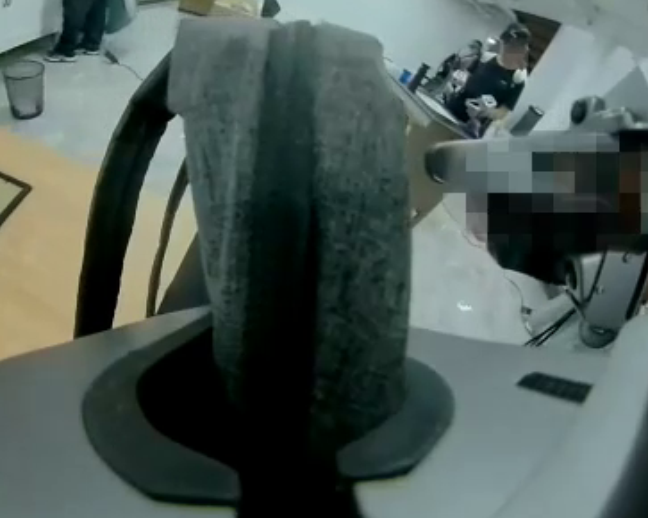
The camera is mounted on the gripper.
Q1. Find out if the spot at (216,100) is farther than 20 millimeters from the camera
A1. yes

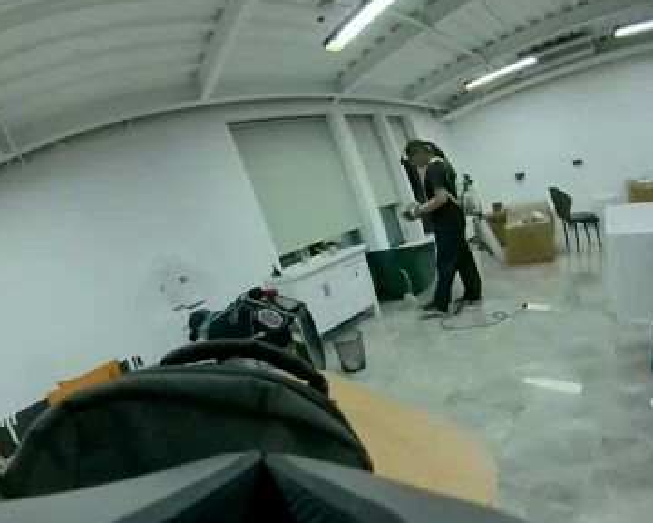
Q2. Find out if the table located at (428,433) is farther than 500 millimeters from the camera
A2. yes

